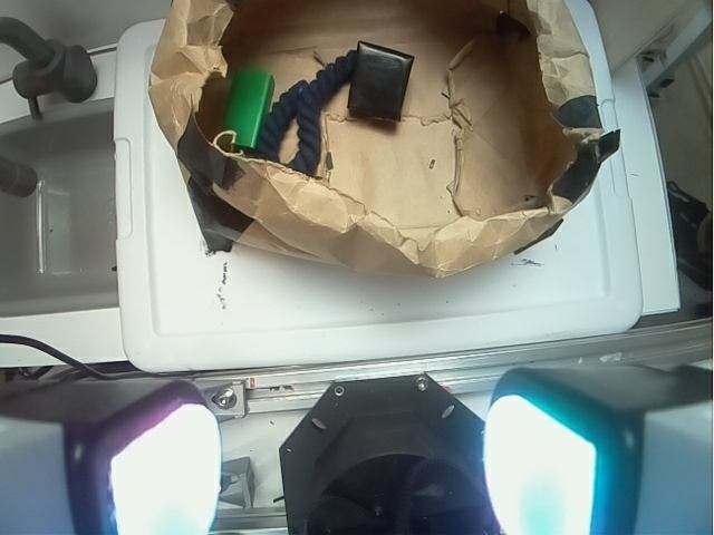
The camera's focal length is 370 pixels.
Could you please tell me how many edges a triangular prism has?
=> Nine edges
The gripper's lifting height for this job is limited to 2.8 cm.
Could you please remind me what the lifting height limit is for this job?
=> The lifting height is limited to 2.8 cm.
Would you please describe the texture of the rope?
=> The rope has a twisted texture, with thick strands wound around each other.
So how far away from us is the black box @ (x=379, y=79) in this picture?
=> 27 cm
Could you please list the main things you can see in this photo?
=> I can see a crumpled brown paper bag holding a green block, a dark blue rope and a black box, on a white lid beside a grey sink with a dark tap.
How far back from the lens is the white lid @ (x=368, y=313)?
=> 28 cm
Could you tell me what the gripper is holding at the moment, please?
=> Nothing that I can see
